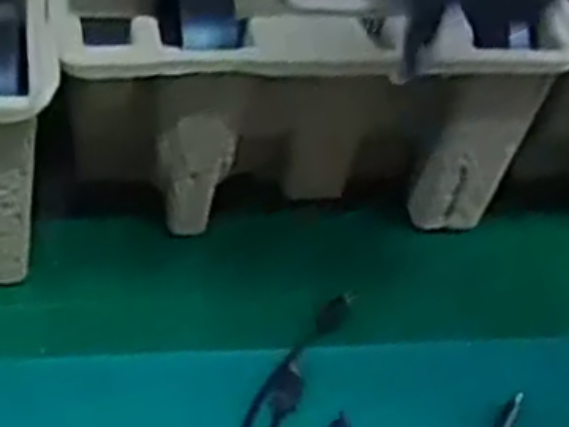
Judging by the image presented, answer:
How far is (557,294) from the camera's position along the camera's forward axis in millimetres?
562

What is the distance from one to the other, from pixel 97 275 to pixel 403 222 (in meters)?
0.157

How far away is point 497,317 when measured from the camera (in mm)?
561

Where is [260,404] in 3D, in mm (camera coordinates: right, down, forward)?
(-10, 77, 415)

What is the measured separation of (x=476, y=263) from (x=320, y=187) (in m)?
0.092

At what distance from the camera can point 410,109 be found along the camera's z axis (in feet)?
1.686

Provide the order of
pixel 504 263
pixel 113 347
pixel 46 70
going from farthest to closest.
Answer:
pixel 504 263 → pixel 113 347 → pixel 46 70

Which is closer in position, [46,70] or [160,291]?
[46,70]

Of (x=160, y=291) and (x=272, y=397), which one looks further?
(x=160, y=291)

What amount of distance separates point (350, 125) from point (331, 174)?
28 mm

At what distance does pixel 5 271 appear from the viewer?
455 millimetres

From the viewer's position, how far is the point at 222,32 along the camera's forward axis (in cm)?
46.2

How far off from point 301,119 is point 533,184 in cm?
12.3

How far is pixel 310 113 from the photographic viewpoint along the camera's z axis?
503mm

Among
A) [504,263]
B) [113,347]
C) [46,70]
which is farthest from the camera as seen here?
[504,263]

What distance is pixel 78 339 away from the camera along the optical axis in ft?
1.643

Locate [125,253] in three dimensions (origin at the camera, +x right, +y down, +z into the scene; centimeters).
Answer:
(-7.8, 2.0, 50.3)

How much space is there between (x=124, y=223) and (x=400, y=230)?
14.0 centimetres

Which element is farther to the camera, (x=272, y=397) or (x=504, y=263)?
(x=504, y=263)

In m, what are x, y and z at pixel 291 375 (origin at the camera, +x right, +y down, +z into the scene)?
(0.003, 0.068, 0.434)

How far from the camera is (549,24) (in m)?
0.483

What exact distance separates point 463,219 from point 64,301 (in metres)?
0.202

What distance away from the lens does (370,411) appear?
1.405ft
